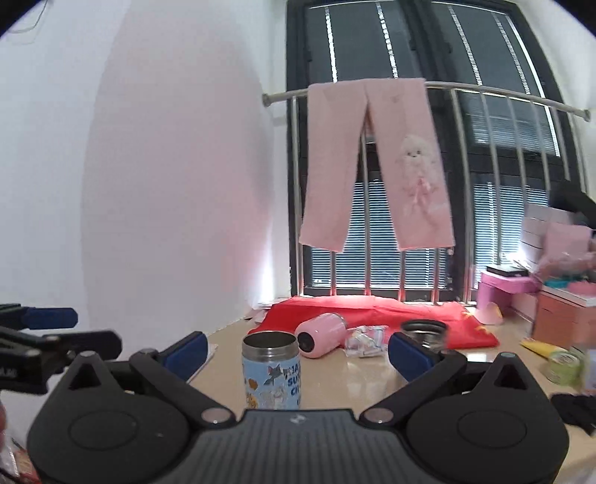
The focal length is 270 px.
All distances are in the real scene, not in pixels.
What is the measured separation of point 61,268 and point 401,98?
1120 mm

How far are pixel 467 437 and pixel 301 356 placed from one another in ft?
1.860

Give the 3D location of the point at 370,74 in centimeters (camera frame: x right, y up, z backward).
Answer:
(33.8, 91.4, -103.0)

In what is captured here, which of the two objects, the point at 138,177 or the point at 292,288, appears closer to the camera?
the point at 138,177

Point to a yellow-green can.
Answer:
[564, 366]

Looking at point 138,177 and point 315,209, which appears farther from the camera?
point 315,209

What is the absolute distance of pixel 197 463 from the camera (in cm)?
4.0

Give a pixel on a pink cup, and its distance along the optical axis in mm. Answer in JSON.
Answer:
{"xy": [322, 335], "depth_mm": 567}

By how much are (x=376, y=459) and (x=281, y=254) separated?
116.5cm

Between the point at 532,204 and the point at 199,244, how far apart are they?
1151 mm

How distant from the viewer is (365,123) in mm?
920

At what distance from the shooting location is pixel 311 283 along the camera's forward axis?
1.184 m

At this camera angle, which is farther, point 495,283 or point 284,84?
point 284,84

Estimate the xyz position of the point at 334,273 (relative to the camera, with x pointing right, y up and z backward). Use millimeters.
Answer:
(137, -12, -1049)

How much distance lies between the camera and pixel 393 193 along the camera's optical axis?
888 millimetres

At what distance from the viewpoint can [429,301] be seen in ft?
3.371

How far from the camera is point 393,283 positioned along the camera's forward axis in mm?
1048

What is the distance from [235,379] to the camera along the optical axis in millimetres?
488

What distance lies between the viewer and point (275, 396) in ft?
1.130

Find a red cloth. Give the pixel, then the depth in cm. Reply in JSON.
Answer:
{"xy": [373, 312], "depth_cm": 77.8}
